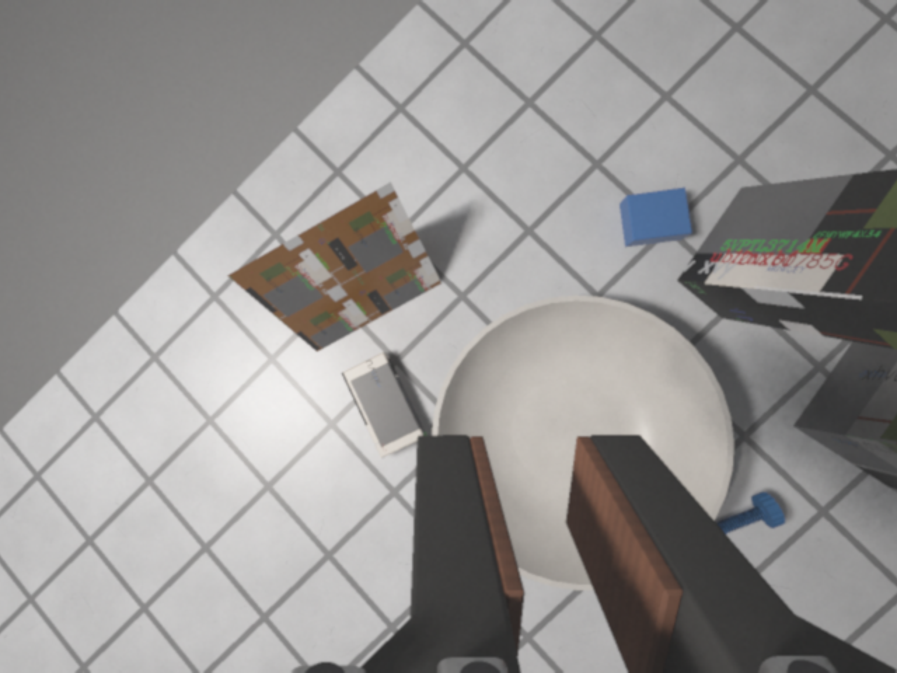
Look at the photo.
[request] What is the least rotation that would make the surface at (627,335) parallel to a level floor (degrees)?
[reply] 53°
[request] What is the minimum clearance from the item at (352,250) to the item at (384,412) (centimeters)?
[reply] 2.1 cm
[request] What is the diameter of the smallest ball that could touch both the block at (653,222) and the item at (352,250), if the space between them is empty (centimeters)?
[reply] 11.4 cm
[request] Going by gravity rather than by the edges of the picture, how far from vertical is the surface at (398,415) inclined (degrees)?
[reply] 90°
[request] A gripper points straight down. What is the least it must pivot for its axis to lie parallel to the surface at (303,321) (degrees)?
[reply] 23°
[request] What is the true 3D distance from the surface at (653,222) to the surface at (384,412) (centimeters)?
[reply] 19.4 cm
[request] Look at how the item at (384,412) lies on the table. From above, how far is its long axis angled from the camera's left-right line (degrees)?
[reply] 64°
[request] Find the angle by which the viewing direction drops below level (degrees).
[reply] 86°
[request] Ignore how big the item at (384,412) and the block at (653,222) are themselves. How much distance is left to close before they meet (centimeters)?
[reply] 16.1 cm
